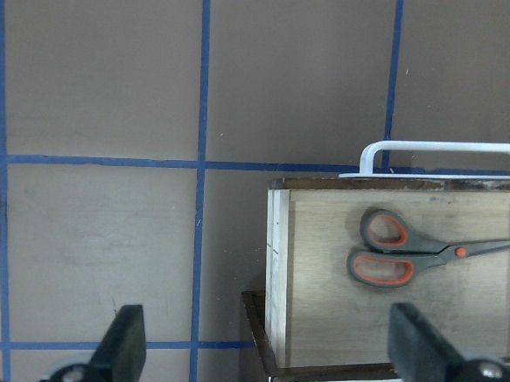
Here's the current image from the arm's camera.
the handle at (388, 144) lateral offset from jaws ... 12.1 cm right
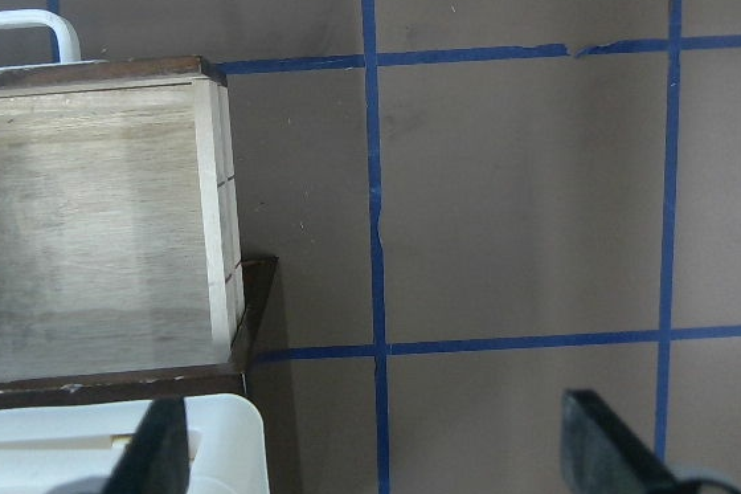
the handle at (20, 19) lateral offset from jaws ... 17.6 cm left
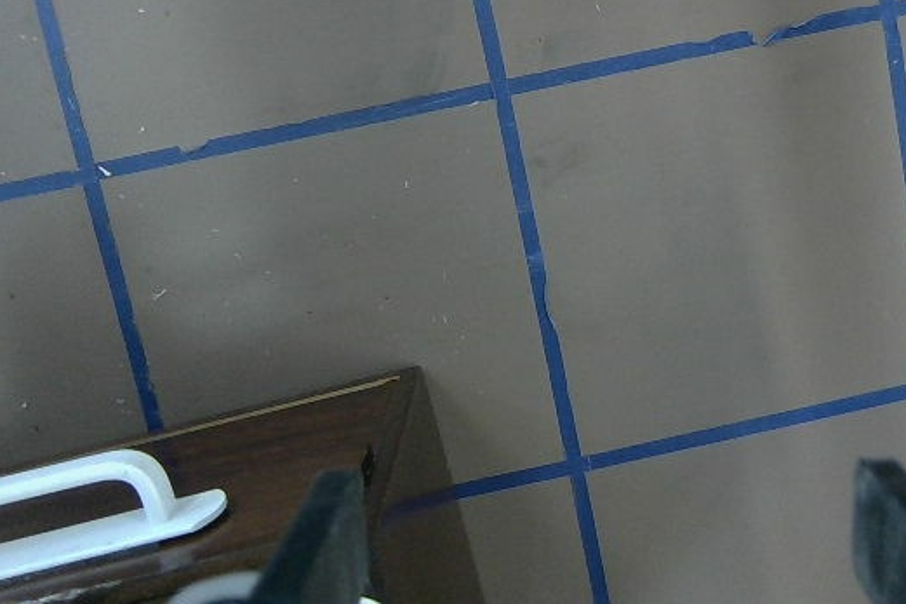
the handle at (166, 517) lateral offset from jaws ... 17.9 cm left
